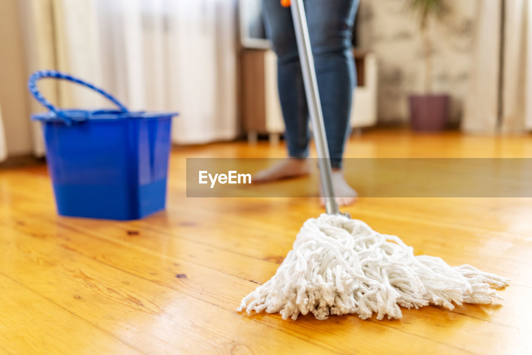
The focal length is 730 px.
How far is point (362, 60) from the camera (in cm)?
382.6
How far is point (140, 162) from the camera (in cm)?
158.5
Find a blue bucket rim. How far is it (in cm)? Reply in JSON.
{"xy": [99, 115], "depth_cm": 162.9}
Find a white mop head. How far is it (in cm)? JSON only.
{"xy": [364, 275], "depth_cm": 115.0}
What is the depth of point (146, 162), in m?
1.61
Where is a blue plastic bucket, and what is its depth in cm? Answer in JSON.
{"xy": [104, 156], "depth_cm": 157.3}
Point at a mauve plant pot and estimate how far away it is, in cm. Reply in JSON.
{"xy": [429, 112], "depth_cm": 383.2}
